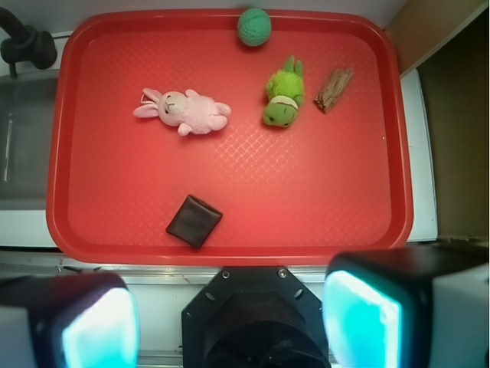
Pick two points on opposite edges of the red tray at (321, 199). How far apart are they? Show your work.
Actual span ≈ 40.9 cm
Edge pixels: (52, 138), (406, 138)
Span in the image = 406 − 52 = 354 px
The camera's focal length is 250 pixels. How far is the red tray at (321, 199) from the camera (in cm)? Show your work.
Depth = focal length × actual span / span in the image = 250 × 40.9 / 354 = 28.9 cm
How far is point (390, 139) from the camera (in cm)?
29.2
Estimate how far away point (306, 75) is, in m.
0.302
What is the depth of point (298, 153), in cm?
29.2
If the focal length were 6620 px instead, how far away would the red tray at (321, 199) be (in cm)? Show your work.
Depth = focal length × actual span / span in the image = 6620 × 40.9 / 354 = 764.9 cm
